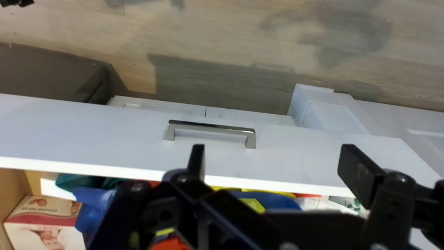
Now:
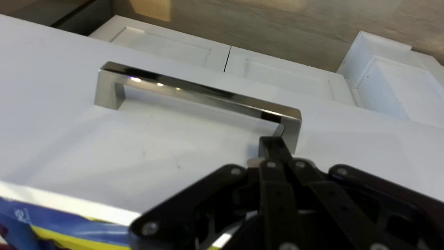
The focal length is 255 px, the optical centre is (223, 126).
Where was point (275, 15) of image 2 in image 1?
[234, 80]
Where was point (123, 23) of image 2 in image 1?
[123, 100]
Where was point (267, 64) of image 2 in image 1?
[234, 116]
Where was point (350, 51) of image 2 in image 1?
[293, 97]
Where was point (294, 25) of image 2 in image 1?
[250, 85]
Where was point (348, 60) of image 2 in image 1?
[293, 104]
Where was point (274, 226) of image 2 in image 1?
on the gripper
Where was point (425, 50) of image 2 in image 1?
[344, 90]
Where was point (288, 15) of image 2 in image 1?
[244, 79]
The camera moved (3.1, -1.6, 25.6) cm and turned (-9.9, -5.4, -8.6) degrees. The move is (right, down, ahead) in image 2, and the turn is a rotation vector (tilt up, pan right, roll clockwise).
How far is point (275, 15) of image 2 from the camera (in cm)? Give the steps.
In image 1: (234, 80)
Lens distortion: small
With the camera's turn undone = (234, 80) rotated by (9.9, 5.4, 8.6) degrees = (270, 36)
Disparity in y = 36 - 15 = 21 px
Pixels from centre = 36 - 126 = -90 px
Depth = (focal length * move down - pixels from centre * move ahead) / disparity = (255 * (-1.6) - (-90) * 25.6) / 21 = (-408 - (-2304)) / 21 = 1896 / 21 = 90.3 cm
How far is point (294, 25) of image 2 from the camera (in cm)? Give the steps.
In image 1: (250, 85)
Lens distortion: small
With the camera's turn undone = (250, 85) rotated by (9.9, 5.4, 8.6) degrees = (286, 44)
Disparity in y = 44 - 25 = 19 px
Pixels from centre = 44 - 126 = -82 px
Depth = (focal length * move down - pixels from centre * move ahead) / disparity = (255 * (-1.6) - (-82) * 25.6) / 19 = (-408 - (-2099.2)) / 19 = 1691.2 / 19 = 89.0 cm
